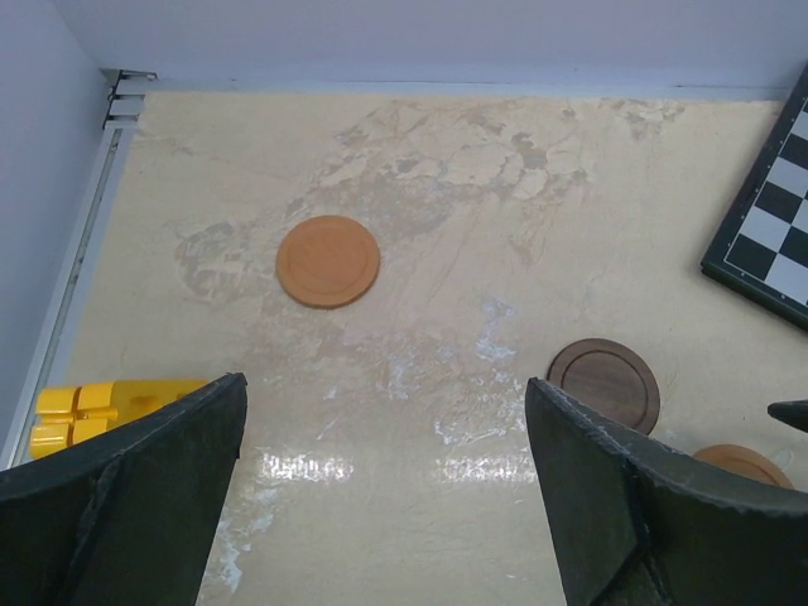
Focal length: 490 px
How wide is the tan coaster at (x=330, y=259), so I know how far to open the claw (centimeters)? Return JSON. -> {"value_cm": 8.9}
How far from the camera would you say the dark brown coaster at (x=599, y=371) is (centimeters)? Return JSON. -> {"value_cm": 39.5}
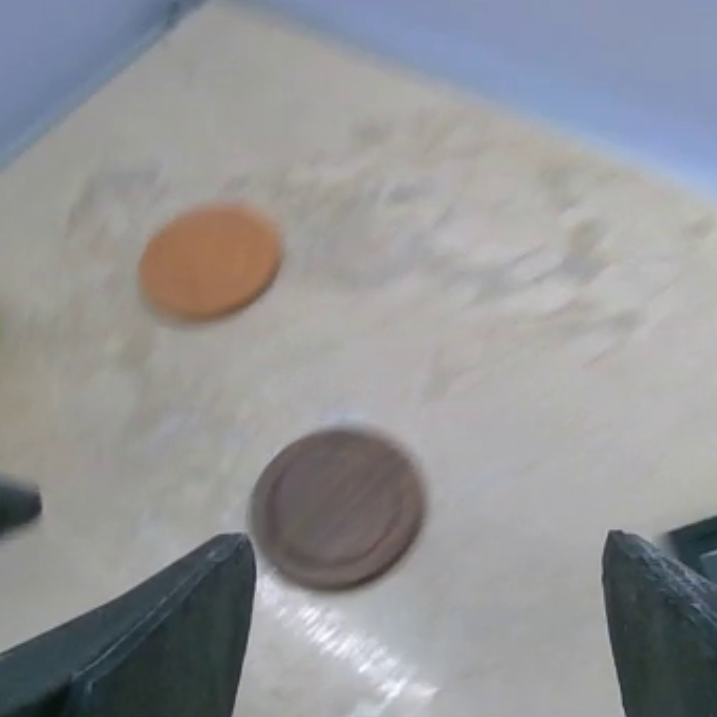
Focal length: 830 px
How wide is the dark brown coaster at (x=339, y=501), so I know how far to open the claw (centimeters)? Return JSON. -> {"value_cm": 8.8}
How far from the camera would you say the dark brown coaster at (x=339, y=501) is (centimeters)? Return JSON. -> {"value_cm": 42.4}
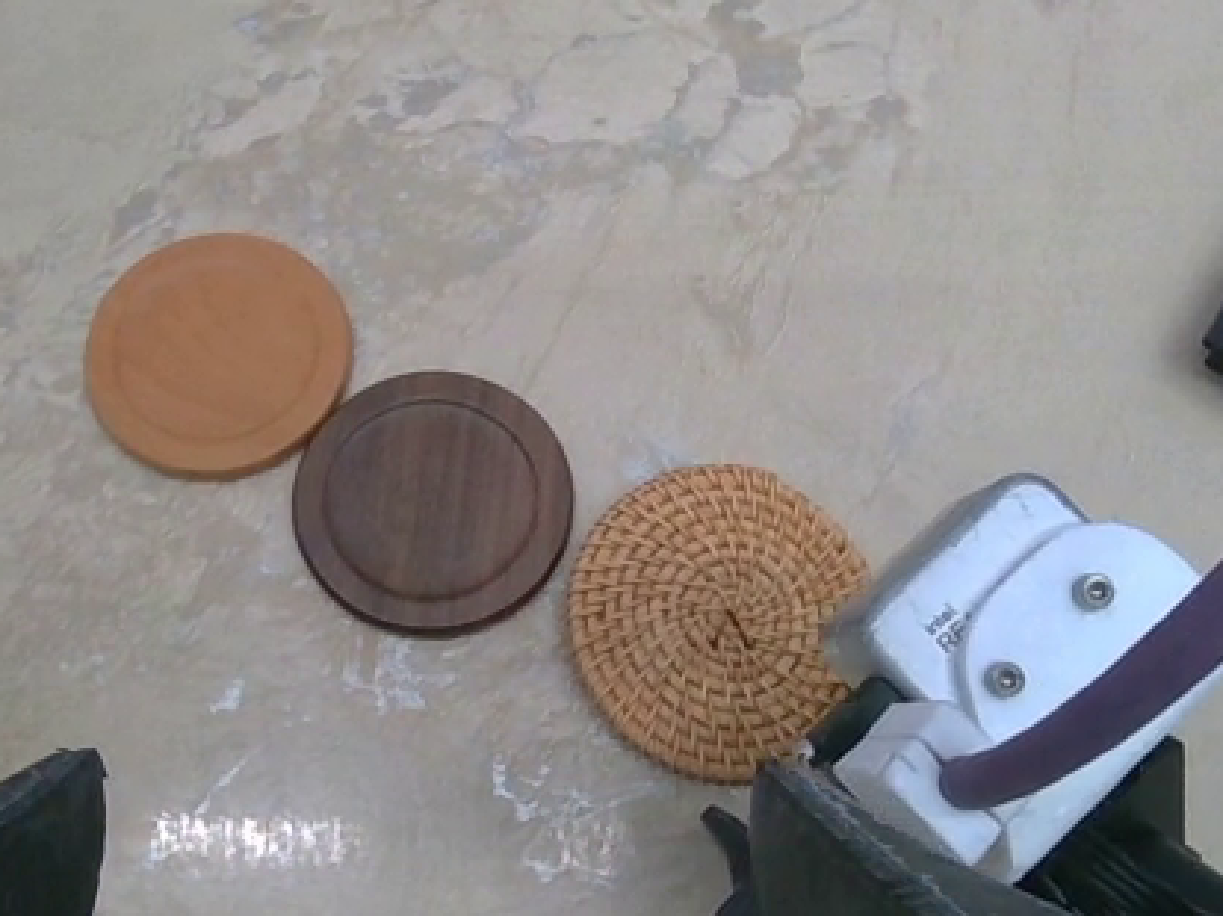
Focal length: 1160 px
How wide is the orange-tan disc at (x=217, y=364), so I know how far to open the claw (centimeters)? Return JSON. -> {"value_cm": 8.8}
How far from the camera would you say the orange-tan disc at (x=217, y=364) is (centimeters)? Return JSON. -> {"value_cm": 38.3}
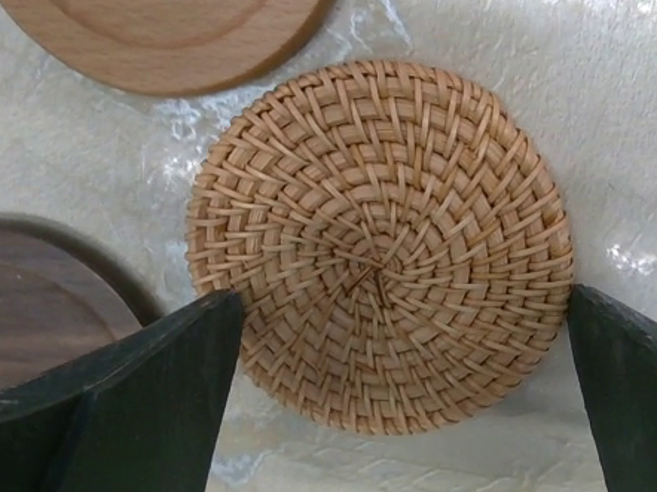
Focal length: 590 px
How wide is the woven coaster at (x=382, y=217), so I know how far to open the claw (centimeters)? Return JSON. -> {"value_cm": 8.5}
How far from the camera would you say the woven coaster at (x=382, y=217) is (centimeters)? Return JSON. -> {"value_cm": 14.1}
